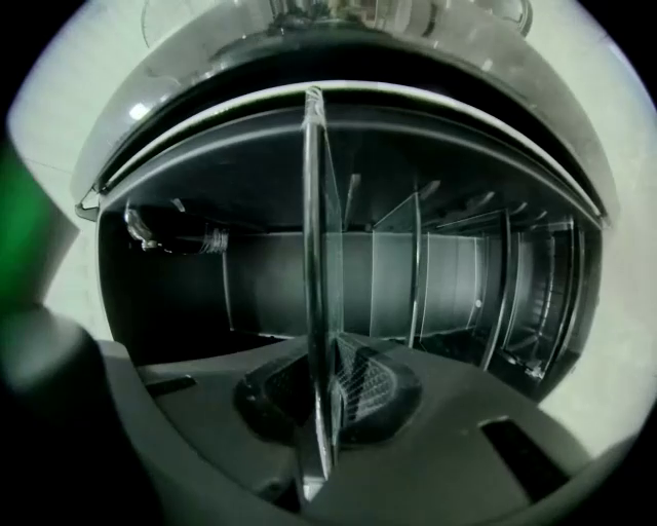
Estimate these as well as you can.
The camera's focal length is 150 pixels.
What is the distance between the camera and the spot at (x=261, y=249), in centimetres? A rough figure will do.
39 centimetres, roughly.

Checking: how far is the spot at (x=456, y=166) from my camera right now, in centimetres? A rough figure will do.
8 centimetres or so.

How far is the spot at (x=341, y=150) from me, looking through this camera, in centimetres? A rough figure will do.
It's about 8 centimetres away.

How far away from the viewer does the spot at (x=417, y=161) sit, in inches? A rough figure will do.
Its depth is about 3 inches.

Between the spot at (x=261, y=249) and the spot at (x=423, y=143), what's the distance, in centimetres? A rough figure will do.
It's about 40 centimetres.

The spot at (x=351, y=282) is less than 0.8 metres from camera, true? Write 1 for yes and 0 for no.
1

